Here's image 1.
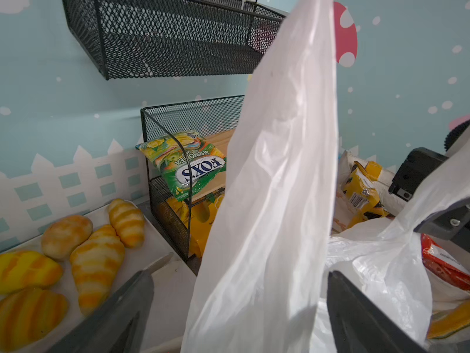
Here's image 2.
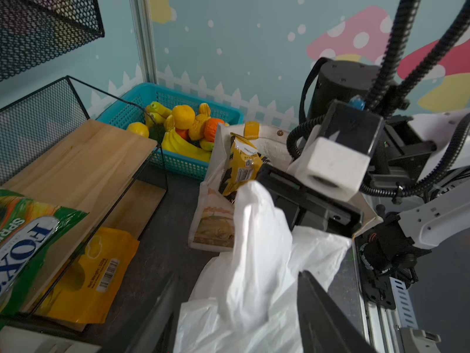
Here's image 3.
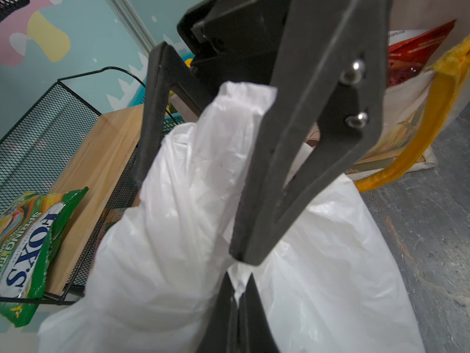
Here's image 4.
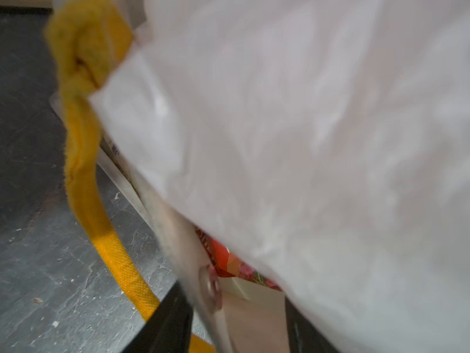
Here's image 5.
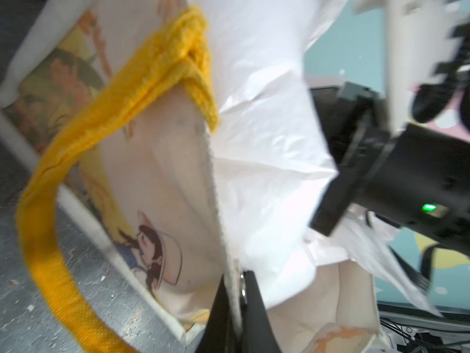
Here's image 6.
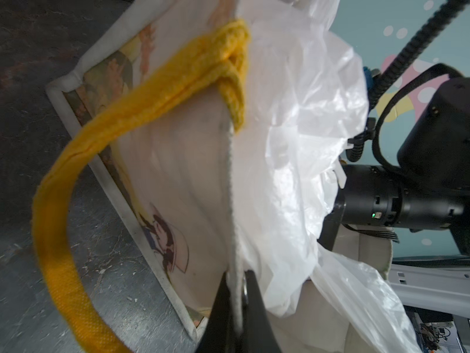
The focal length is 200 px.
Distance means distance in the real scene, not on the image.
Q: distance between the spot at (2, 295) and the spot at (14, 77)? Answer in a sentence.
Measured point to point, the spot at (2, 295) and the spot at (14, 77) are 17.4cm apart.

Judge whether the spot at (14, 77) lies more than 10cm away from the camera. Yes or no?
yes

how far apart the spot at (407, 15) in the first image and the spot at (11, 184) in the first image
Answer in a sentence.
Measured in 3D, the distance from the spot at (407, 15) in the first image to the spot at (11, 184) in the first image is 93.9cm.

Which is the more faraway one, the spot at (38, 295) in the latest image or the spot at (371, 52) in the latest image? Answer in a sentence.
Comparing the spot at (371, 52) in the latest image and the spot at (38, 295) in the latest image, the more distant object is the spot at (371, 52) in the latest image.

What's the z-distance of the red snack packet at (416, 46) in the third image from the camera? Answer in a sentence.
Judging by eye, the red snack packet at (416, 46) in the third image is 19.3cm from the camera.

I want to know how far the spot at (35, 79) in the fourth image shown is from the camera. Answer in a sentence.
The estimated depth of the spot at (35, 79) in the fourth image shown from the camera is 20.6cm.

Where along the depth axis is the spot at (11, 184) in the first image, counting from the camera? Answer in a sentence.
Judging by eye, the spot at (11, 184) in the first image is 34.8cm from the camera.

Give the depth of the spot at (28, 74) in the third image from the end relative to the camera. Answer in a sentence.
The z-distance from the camera to the spot at (28, 74) in the third image from the end is 20.4cm.

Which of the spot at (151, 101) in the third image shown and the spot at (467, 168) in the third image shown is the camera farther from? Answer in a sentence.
Between the spot at (151, 101) in the third image shown and the spot at (467, 168) in the third image shown, the one lying at greater depth is the spot at (467, 168) in the third image shown.

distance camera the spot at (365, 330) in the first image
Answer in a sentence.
The z-distance from the camera to the spot at (365, 330) in the first image is 6.7cm.

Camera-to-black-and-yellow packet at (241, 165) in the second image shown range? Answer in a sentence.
Seen from the camera, the black-and-yellow packet at (241, 165) in the second image shown lies at a depth of 37.2cm.

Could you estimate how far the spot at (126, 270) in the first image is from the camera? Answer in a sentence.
The spot at (126, 270) in the first image sits 38.0cm from the camera.

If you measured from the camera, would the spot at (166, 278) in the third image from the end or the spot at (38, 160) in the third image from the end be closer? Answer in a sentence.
Between the spot at (38, 160) in the third image from the end and the spot at (166, 278) in the third image from the end, the nearer to the camera turns out to be the spot at (38, 160) in the third image from the end.

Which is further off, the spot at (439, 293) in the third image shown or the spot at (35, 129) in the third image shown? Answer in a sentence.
Out of the spot at (439, 293) in the third image shown and the spot at (35, 129) in the third image shown, the one further from the camera is the spot at (35, 129) in the third image shown.

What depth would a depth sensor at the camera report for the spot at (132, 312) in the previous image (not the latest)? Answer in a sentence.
The camera sees the spot at (132, 312) in the previous image (not the latest) at a depth of 22.8cm.

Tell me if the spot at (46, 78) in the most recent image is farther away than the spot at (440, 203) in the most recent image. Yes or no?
yes

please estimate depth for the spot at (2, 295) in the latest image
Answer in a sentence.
The distance between the camera and the spot at (2, 295) in the latest image comes out to 15.4cm.

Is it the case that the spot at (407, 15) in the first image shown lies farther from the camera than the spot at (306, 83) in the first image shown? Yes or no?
yes

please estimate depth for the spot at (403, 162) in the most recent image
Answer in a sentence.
The camera sees the spot at (403, 162) in the most recent image at a depth of 15.8cm.

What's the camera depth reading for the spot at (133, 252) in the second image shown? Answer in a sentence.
Relative to the camera, the spot at (133, 252) in the second image shown sits at a depth of 39.1cm.

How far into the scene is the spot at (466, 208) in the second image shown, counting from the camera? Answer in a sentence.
From the lens, the spot at (466, 208) in the second image shown is about 31.8cm away.

